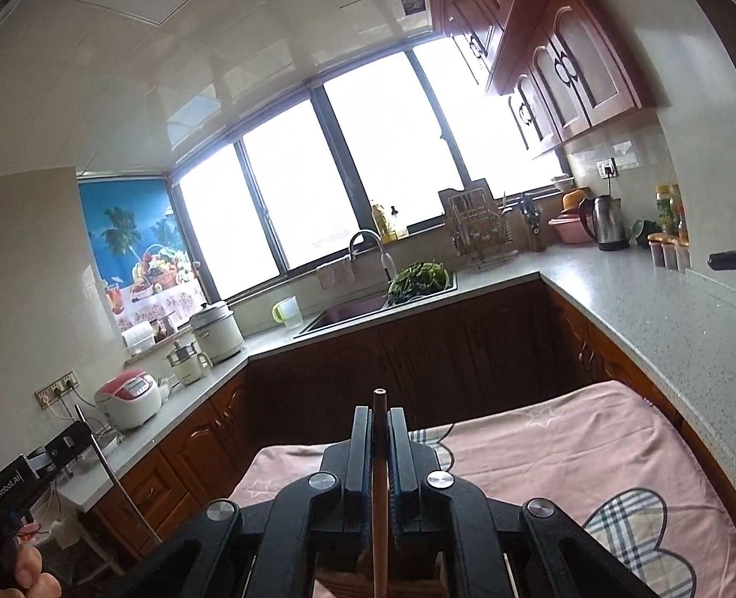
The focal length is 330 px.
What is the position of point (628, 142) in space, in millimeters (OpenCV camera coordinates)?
(1041, -675, 915)

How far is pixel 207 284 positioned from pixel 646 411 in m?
2.694

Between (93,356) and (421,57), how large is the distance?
101.25 inches

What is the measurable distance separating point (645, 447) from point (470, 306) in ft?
3.270

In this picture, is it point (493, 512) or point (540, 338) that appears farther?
point (540, 338)

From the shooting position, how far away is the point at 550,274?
1.065 metres

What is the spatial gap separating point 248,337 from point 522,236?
183.4 cm

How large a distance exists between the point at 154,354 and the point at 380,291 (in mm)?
1389

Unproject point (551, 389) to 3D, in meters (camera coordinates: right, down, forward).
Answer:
(0.814, 0.385, 1.259)

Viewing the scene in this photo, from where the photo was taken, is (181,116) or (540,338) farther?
(181,116)

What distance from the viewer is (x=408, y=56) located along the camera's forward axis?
5.609 ft

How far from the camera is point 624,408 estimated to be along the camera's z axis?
0.398 meters

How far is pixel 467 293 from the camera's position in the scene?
4.183ft

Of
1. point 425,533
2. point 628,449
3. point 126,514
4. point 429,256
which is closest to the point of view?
point 425,533

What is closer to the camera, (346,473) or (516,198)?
(346,473)

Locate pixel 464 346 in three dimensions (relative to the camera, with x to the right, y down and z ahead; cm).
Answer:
(40.4, 19.4, 133.7)

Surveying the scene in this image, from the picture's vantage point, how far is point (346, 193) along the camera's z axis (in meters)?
2.046

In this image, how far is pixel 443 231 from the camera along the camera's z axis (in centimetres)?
177.1

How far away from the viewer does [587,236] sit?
1.284m

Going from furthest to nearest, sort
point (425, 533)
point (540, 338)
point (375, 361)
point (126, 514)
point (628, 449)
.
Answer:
point (375, 361) → point (540, 338) → point (126, 514) → point (628, 449) → point (425, 533)

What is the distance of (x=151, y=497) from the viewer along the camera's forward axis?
82.5 centimetres

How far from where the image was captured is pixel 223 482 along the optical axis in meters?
1.172

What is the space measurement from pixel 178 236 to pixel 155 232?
0.754 feet
